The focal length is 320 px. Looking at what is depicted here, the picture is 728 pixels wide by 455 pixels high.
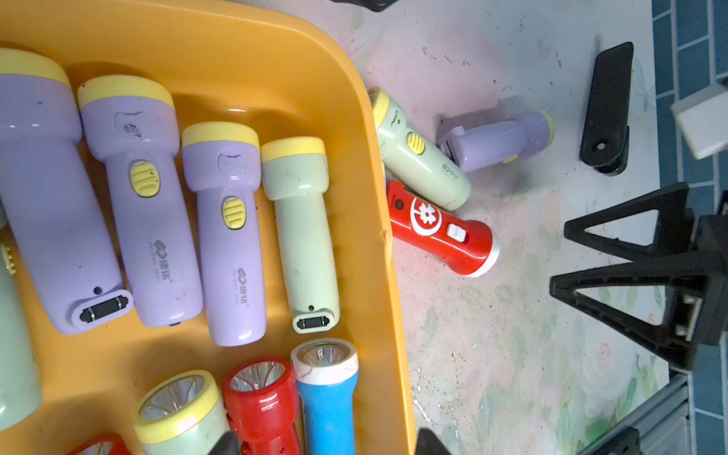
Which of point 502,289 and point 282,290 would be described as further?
point 502,289

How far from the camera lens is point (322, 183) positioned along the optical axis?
212 millimetres

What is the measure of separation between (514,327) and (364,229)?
263 mm

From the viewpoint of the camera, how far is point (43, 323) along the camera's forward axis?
0.509 ft

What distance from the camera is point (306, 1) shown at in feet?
0.845

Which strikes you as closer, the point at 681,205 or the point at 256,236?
the point at 256,236

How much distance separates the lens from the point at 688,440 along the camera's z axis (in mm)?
639

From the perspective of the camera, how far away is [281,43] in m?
0.180

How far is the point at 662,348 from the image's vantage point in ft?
0.684

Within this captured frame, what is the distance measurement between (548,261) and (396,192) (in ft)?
0.863

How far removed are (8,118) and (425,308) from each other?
0.996 feet

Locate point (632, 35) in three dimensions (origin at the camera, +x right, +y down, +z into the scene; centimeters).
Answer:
(39.7, -26.7, 55.7)

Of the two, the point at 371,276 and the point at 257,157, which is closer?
the point at 257,157

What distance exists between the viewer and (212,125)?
0.573 ft

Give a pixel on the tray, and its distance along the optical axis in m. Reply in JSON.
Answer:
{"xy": [225, 42], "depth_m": 0.170}

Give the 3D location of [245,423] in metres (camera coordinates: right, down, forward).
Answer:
(-0.069, 0.107, 0.175)

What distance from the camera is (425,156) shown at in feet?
0.880

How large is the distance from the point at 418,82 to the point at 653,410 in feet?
2.095
